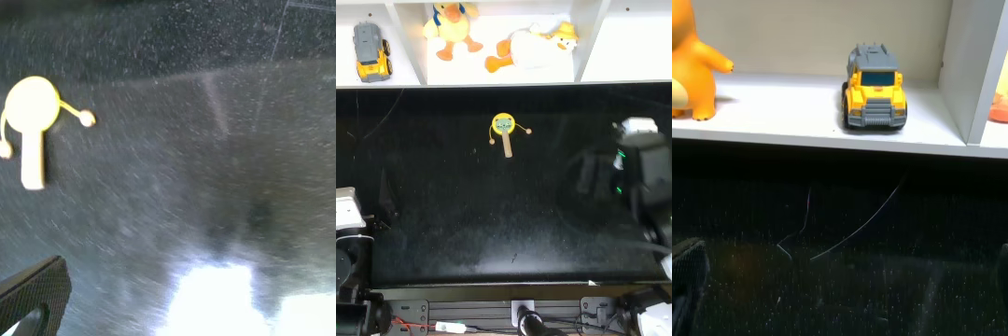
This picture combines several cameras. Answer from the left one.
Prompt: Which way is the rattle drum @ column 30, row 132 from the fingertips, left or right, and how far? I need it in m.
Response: 0.168 meters to the left

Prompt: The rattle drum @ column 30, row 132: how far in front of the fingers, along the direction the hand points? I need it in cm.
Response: 18.0 centimeters

